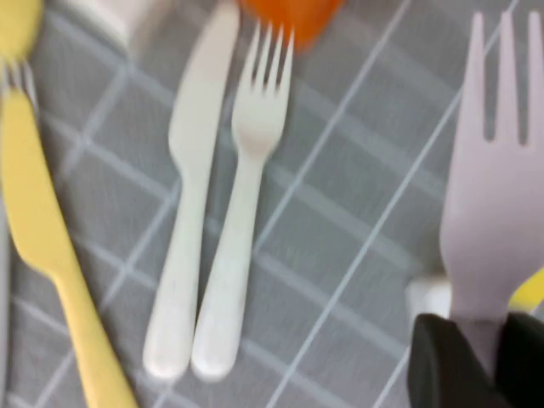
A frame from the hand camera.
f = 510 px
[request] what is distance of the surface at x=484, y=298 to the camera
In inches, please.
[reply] 4 inches.
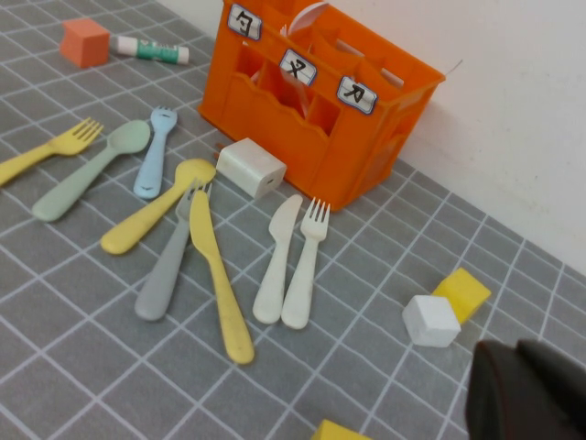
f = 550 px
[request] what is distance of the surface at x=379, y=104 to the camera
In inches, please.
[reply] 18 inches.
